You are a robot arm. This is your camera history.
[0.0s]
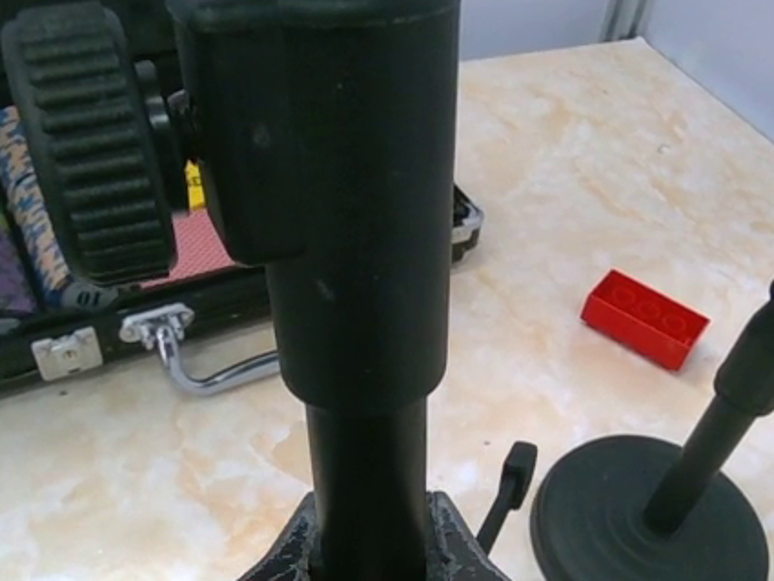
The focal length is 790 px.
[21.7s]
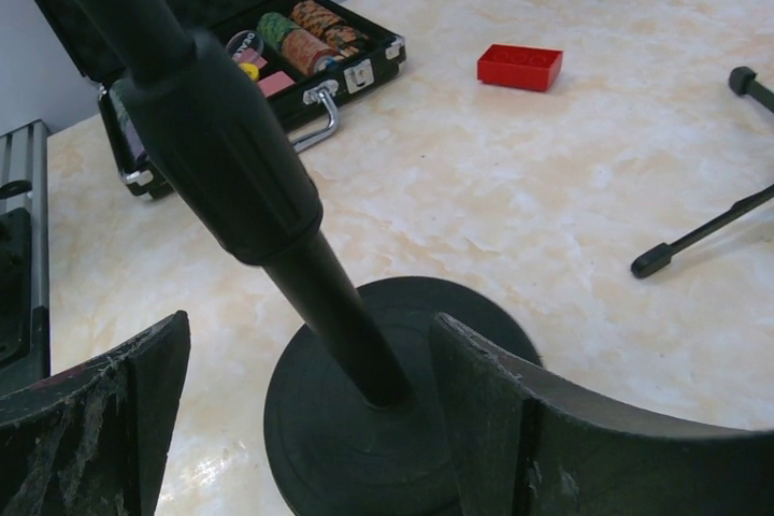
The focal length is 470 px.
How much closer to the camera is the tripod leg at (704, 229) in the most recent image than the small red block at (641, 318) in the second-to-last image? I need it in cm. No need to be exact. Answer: 18 centimetres
